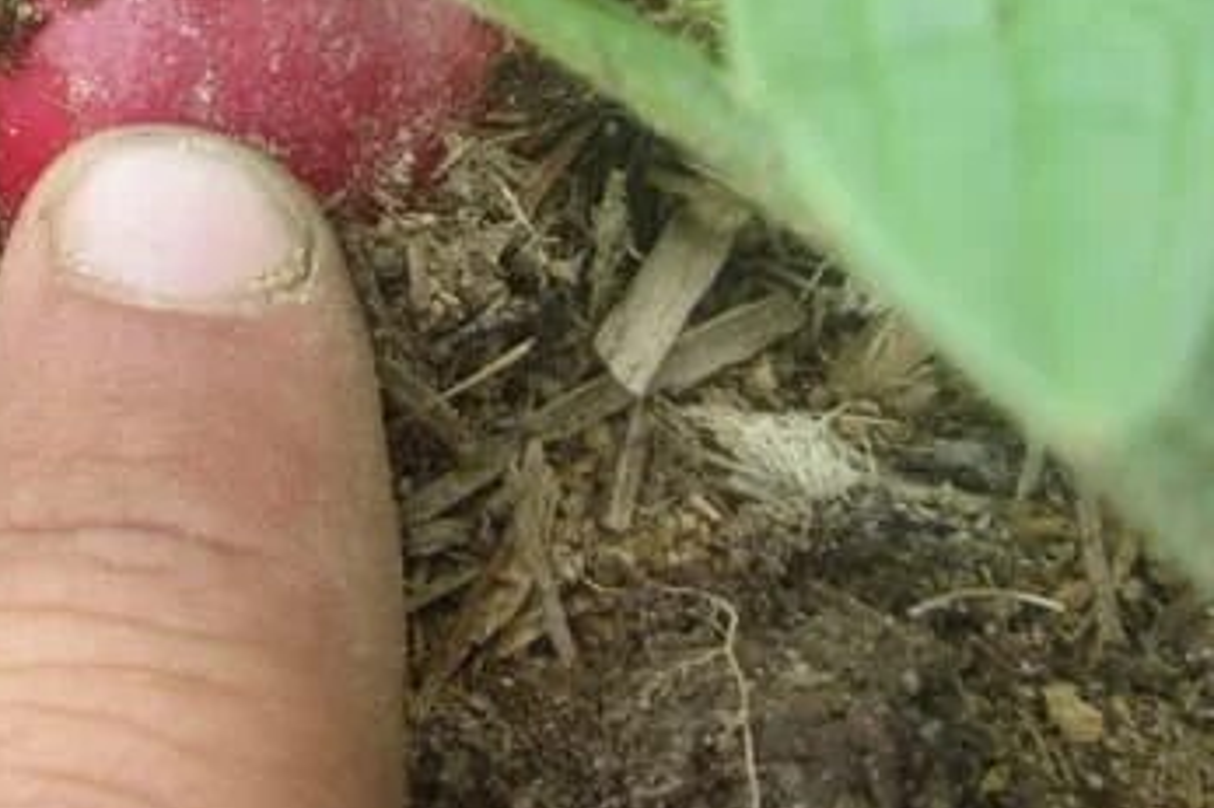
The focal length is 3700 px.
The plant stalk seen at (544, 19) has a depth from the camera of 18.1 centimeters.
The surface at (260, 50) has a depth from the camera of 21.0 centimeters.
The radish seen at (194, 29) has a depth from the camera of 21.1 centimeters.
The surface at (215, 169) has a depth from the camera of 20.7 centimeters.
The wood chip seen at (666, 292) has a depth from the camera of 22.4 centimeters.
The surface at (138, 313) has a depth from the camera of 20.6 centimeters.
